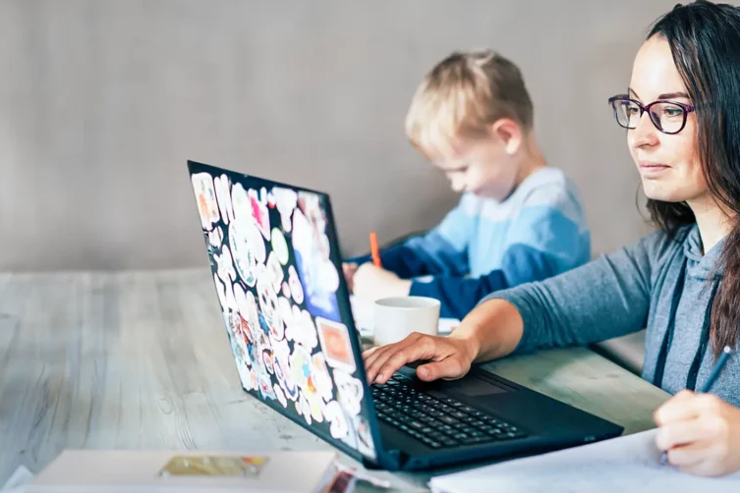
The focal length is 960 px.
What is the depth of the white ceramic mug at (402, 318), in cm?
118.0
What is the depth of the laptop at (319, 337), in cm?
82.3
